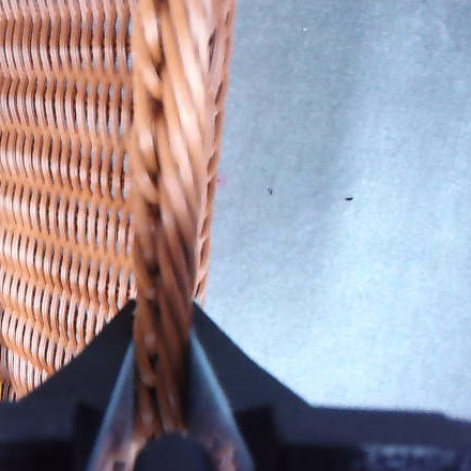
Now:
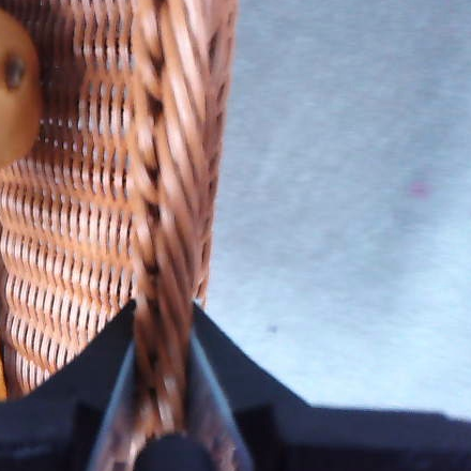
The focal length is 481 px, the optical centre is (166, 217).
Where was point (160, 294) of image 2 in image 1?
moved
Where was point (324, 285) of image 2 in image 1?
hidden
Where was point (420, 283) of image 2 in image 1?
[247, 265]
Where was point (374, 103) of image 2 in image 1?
hidden
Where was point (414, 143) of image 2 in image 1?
hidden
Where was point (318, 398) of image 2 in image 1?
hidden
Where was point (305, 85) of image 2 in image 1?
hidden
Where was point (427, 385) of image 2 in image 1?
[276, 356]
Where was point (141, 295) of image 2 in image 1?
moved
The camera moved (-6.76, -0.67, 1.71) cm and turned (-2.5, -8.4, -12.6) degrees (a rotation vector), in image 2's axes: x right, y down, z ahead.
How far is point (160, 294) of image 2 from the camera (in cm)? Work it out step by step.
Match in image 1: it moved, so can't triangulate
Depth ~ 10.7 cm
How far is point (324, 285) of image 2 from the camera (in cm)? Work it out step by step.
Match in image 1: hidden, so can't triangulate
Depth ~ 33.8 cm
